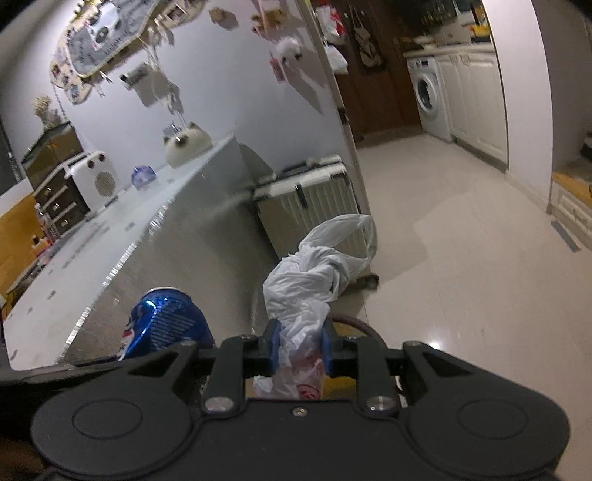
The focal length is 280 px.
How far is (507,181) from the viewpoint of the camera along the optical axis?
1405 millimetres

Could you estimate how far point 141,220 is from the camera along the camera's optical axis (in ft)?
1.50

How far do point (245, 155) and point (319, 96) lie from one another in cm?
38.2

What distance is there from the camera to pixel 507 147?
4.237ft

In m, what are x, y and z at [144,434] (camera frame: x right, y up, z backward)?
(-0.032, -0.036, -0.040)

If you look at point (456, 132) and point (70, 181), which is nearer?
point (70, 181)

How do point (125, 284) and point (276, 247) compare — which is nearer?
point (125, 284)

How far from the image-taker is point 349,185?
2.946ft

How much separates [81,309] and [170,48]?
105.0cm

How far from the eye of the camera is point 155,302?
7.81 inches

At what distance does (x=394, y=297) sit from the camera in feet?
3.56

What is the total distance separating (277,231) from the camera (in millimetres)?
1002

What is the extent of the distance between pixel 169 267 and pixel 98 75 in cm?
112.7

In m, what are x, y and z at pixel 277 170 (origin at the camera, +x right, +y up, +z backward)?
(-0.103, 0.353, -1.091)

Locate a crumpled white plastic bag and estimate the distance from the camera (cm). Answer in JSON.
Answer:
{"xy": [315, 274], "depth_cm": 15.8}

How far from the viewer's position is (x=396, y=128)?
283.2cm

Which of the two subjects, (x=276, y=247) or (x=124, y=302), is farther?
(x=276, y=247)

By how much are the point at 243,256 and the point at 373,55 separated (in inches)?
111.66
